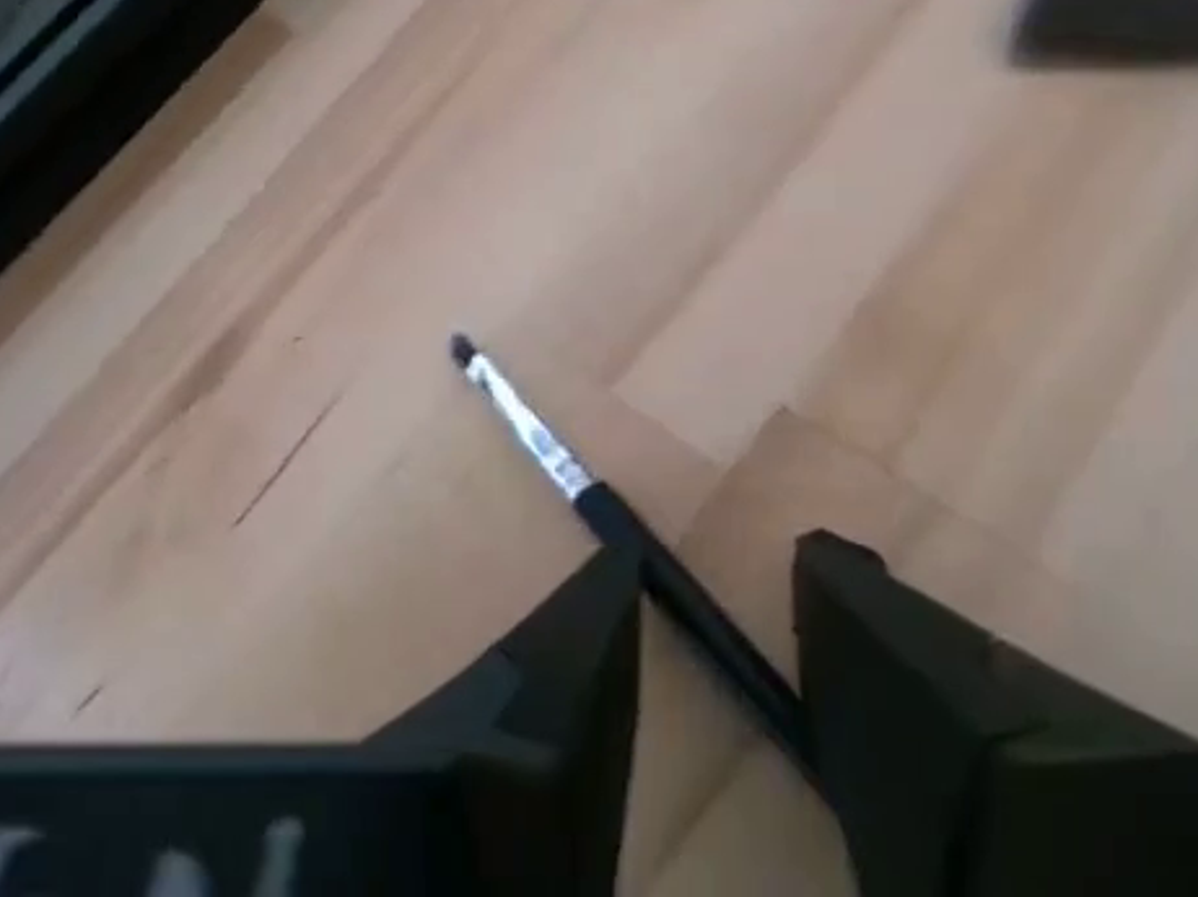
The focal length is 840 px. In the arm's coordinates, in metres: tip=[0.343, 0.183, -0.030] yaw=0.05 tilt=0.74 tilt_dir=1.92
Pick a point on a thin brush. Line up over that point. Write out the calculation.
Thin brush: pixel (584, 504)
Where the gripper would land: (722, 584)
Offset right in the image ≈ -0.010 m
Offset up in the image ≈ 0.004 m
Image right, in the arm's axes = (cos(yaw), sin(yaw)) = (cos(0.05), sin(0.05)) = (0.999, 0.050)
Image up, in the arm's axes = (-sin(yaw), cos(yaw)) = (-0.050, 0.999)
Move = offset right · image right + offset up · image up = -0.010 · (0.999, 0.050) + 0.004 · (-0.050, 0.999) = (-0.010, 0.003) m
New position = tip + move = (0.343, 0.183) + (-0.010, 0.003) = (0.333, 0.186) m
Length of the move = √((-0.010)² + 0.003²) = 0.010 m
Already lined up (within 0.02 m)? 0.010 < 0.02, so yes
